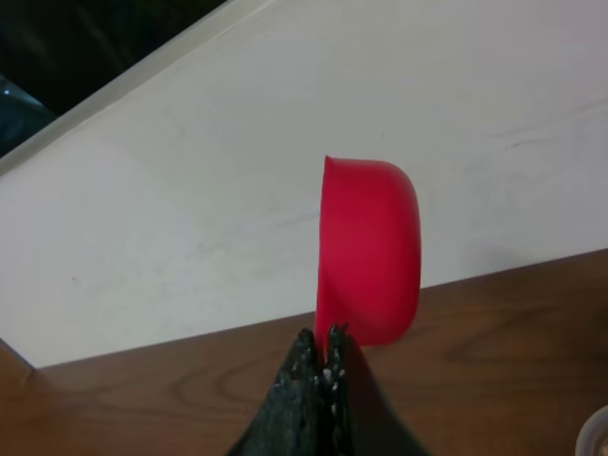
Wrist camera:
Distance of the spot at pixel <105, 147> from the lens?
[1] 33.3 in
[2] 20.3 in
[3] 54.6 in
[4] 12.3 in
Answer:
2
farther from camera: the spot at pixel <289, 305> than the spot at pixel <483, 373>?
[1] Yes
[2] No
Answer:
1
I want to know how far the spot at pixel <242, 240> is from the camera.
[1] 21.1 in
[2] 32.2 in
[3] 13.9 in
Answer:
1
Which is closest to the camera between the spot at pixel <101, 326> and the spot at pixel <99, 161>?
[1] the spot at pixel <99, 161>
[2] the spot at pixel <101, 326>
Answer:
1
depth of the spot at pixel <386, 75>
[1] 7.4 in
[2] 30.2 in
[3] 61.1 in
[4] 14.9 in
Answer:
4
